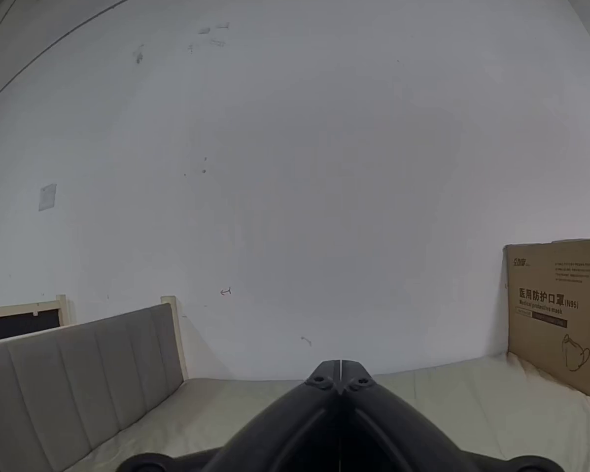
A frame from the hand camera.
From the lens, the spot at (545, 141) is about 100.0 centimeters away.
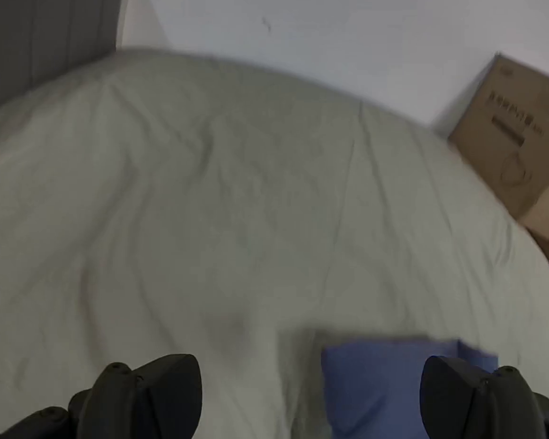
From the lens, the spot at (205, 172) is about 35.7 centimeters away.
